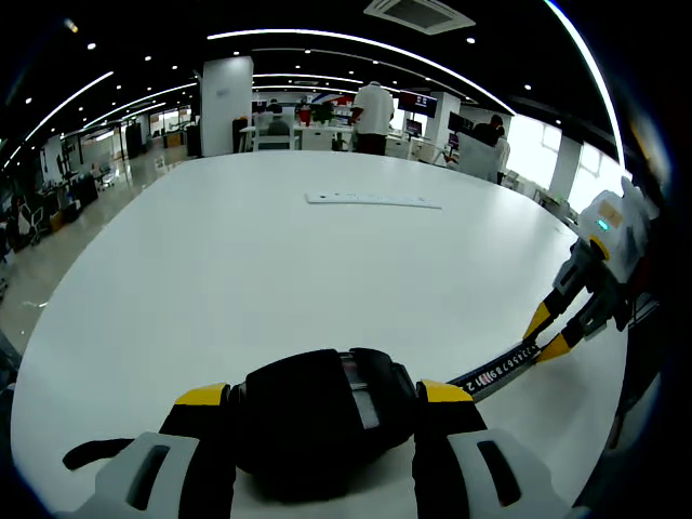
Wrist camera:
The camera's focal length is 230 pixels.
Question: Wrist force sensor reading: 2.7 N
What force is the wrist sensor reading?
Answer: 2.7 N.

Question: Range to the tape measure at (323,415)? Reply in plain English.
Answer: The depth is 6.6 centimeters.

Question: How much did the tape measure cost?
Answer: Can't tell from the photo.

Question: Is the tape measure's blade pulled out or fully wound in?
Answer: The blade is partly pulled out.

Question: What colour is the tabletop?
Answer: White.

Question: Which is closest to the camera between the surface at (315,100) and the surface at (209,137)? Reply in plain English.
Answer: It looks like the surface at (209,137) is nearer.

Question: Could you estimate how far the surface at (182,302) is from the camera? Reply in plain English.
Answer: Roughly 18.6 centimeters from the viewpoint.

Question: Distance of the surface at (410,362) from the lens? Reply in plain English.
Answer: The camera is 16.3 centimeters from the surface at (410,362).

